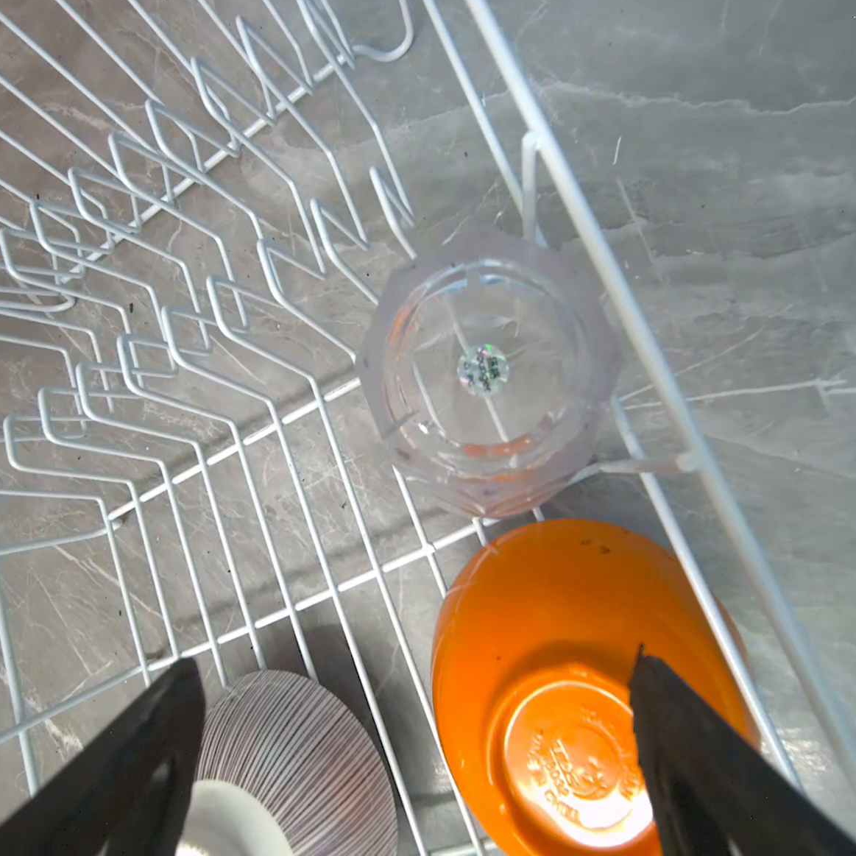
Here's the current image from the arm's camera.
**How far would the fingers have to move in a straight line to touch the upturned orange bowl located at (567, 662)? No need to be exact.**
Estimated at 3 inches.

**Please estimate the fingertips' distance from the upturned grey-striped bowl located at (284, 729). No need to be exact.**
Something like 6 inches.

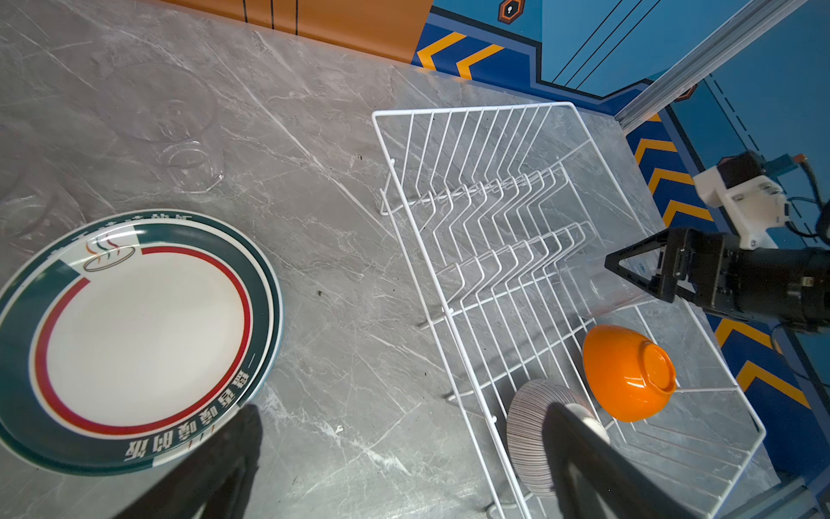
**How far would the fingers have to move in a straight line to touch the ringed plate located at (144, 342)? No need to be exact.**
Estimated at 10 inches.

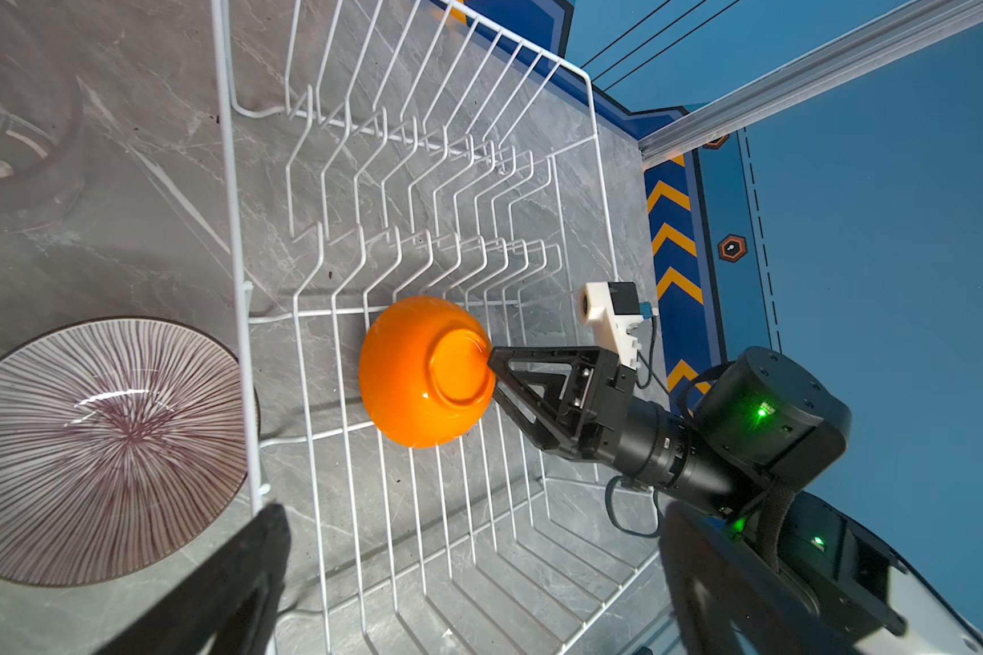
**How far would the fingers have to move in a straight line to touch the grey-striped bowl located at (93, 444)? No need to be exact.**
Estimated at 10 inches.

